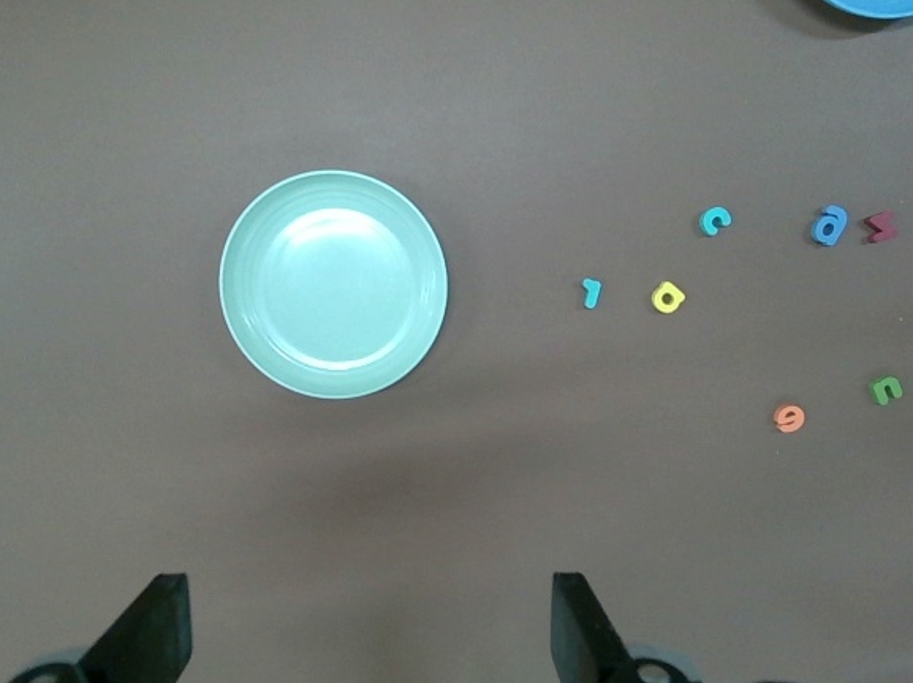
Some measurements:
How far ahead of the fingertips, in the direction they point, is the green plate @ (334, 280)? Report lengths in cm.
That'd be 39.4 cm.
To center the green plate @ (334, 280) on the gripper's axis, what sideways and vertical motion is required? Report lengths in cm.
Go 5.9 cm left and 9.4 cm up.
